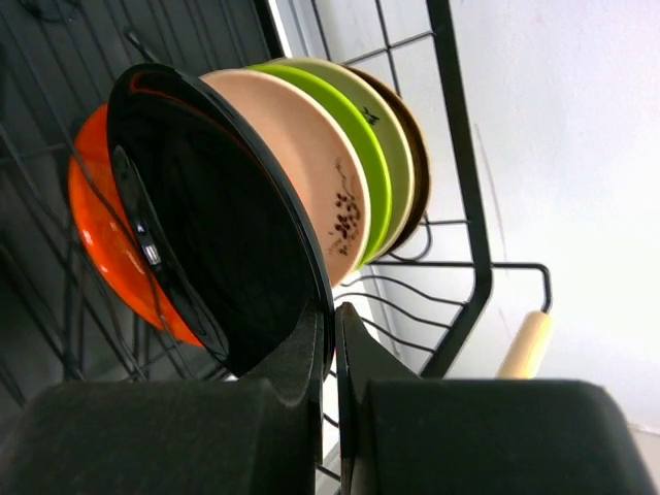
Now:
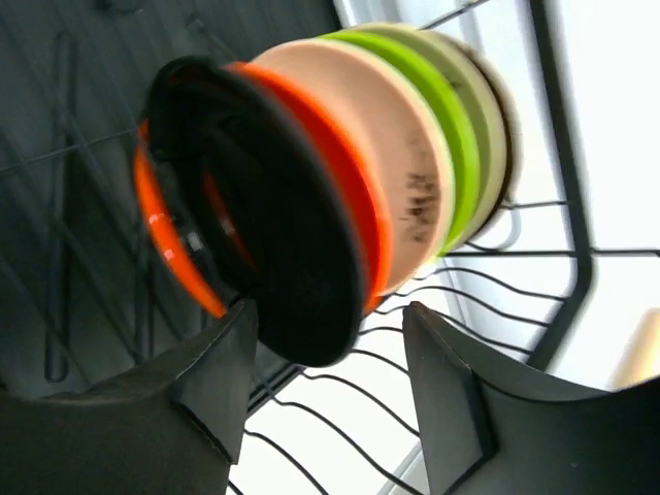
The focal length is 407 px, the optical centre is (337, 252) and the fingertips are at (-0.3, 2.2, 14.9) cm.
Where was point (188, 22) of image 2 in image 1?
[121, 35]
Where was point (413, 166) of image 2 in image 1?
[338, 187]
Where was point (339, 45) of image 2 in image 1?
[274, 77]
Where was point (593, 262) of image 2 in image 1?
[492, 273]
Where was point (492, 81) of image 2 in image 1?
[406, 117]
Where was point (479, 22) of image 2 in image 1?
[395, 63]
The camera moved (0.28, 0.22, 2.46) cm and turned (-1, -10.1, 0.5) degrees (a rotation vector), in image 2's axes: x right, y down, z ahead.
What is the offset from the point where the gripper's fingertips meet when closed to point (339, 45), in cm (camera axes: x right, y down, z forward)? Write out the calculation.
In image 1: (274, 77)
Lens distortion: small
Corrected for the turn = (274, 77) rotated by (1, 10.1, -0.5) degrees = (344, 71)
Disparity in y = 71 − 45 = 26 px
Pixels from centre = 71 − 252 = -181 px
Depth = (focal length × move down − pixels from centre × move ahead) ÷ disparity = (407 × 0.22 − (-181) × 2.46) ÷ 26 = (89.54 − (-445.26)) ÷ 26 = 534.8 ÷ 26 = 20.6 cm
Right of the camera = (x − centre x) × depth ÷ focal length = (339 − 337) × 20.6 ÷ 407 = 0.1 cm
Down from the camera = (y − centre y) × depth ÷ focal length = (45 − 252) × 20.6 ÷ 407 = -10.5 cm
From the fingertips = (right, down, depth) − fingertips = (0.1, -10.5, 20.6) − (-0.3, 2.2, 14.9) = (0.4, -12.7, 5.7) cm
Between the fingers? no
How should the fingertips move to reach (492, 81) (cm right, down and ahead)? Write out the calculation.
In image 1: (406, 117)
Lens distortion: small
Corrected for the turn = (406, 117) rotated by (1, 10.1, -0.5) degrees = (482, 101)
Disparity in y = 101 − 81 = 20 px
Pixels from centre = 101 − 252 = -151 px
Depth = (focal length × move down − pixels from centre × move ahead) ÷ disparity = (407 × 0.22 − (-151) × 2.46) ÷ 20 = (89.54 − (-371.46)) ÷ 20 = 461 ÷ 20 = 23.1 cm
Right of the camera = (x − centre x) × depth ÷ focal length = (492 − 337) × 23.1 ÷ 407 = 8.8 cm
Down from the camera = (y − centre y) × depth ÷ focal length = (81 − 252) × 23.1 ÷ 407 = -9.7 cm
From the fingertips = (right, down, depth) − fingertips = (8.8, -9.7, 23.1) − (-0.3, 2.2, 14.9) = (9.1, -11.9, 8.2) cm
Between the fingers? no
